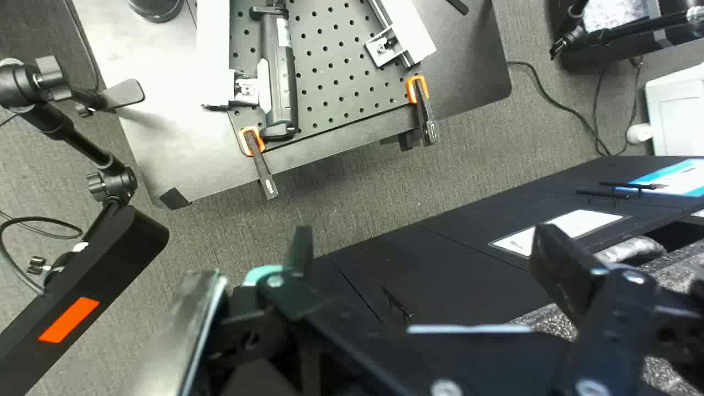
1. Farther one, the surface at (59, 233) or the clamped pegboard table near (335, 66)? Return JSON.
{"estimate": "surface at (59, 233)"}
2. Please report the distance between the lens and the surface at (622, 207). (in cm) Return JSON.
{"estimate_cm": 104}
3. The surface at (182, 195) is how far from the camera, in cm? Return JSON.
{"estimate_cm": 59}
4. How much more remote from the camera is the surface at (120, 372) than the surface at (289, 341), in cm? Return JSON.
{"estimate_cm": 120}
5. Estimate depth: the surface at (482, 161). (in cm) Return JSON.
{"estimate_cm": 158}
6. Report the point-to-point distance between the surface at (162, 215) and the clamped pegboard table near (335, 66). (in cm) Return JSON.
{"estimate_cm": 93}
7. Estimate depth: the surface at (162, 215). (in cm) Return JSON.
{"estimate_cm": 130}
